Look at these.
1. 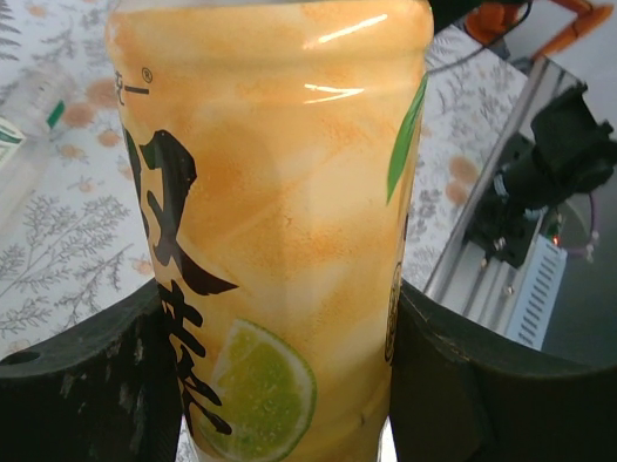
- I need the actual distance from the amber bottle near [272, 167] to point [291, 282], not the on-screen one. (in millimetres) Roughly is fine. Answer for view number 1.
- 21mm
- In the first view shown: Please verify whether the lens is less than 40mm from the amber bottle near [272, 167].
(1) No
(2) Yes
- 1
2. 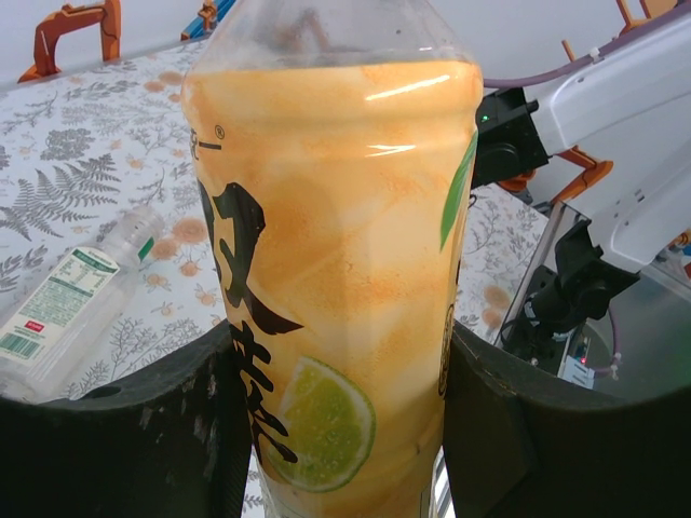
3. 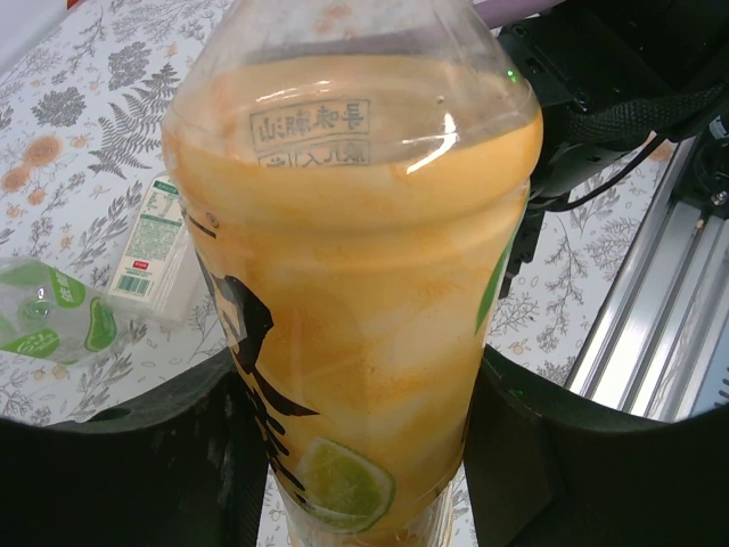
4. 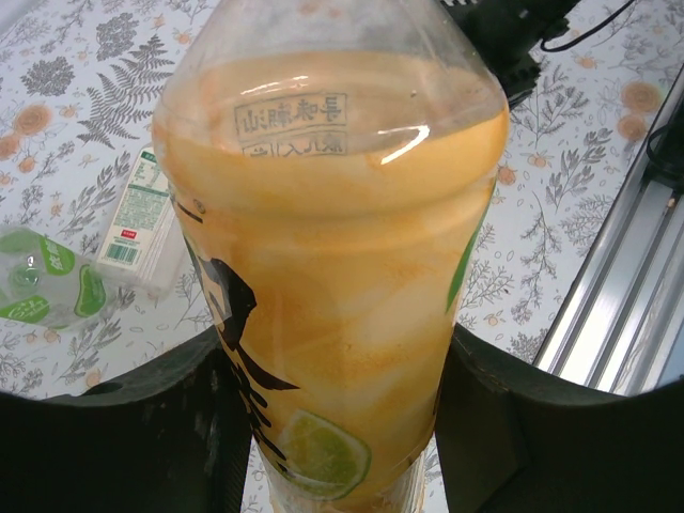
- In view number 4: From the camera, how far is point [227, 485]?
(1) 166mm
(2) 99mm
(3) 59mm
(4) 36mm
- 2
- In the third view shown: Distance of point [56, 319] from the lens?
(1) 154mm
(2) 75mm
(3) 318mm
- 3
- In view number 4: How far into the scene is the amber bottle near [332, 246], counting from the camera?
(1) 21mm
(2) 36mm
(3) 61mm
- 3
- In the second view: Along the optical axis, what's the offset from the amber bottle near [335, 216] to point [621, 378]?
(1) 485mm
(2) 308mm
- 1
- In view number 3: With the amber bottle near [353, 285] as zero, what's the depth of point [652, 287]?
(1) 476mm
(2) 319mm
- 2
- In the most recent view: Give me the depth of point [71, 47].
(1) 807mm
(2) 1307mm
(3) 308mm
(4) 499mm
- 4
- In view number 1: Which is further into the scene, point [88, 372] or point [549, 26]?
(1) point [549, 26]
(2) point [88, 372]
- 1
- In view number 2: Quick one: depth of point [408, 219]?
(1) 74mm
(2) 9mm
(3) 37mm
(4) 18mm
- 1
